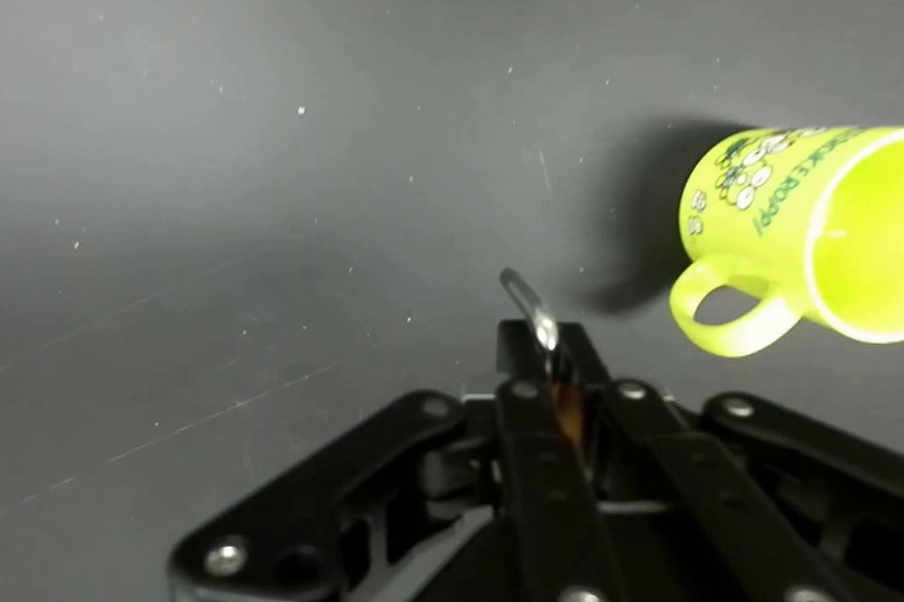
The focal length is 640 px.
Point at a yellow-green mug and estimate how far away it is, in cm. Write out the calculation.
Location: (855, 269)
Edges: (826, 127), (828, 326)
Size in pixels = √((828 - 826)² + (326 - 127)²) = 199 px
Actual size ≈ 8.2 cm
Distance = focal length × actual size / size in pixels = 640 × 8.2 / 199 = 26.4 cm
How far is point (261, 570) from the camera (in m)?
0.082
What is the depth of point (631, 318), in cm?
35.1
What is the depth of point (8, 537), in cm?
32.8
